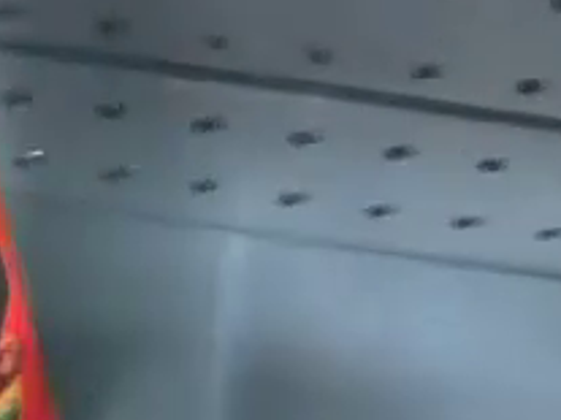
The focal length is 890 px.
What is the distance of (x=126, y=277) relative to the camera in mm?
293

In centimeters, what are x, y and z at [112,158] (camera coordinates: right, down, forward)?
(-5.2, -1.5, 27.7)

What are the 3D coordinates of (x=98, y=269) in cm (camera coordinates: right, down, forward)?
(-6.0, 2.0, 29.3)

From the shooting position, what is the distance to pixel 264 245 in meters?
0.307

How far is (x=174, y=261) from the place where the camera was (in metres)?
0.299

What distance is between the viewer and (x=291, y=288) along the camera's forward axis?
29.9 centimetres

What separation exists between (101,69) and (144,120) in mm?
22

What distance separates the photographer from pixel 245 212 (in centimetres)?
29.7

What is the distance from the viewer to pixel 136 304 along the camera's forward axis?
28.8 cm

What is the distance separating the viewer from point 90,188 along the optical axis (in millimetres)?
292

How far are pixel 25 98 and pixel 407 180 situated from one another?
11.8 cm

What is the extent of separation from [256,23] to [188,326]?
10.2cm

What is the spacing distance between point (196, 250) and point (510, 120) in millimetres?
111

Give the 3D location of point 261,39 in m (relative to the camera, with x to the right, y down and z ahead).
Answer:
(-0.005, -0.044, 0.238)

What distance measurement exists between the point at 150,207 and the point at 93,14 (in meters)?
0.083

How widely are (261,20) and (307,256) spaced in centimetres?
9.8

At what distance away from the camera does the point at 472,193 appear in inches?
11.34

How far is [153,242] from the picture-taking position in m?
0.301
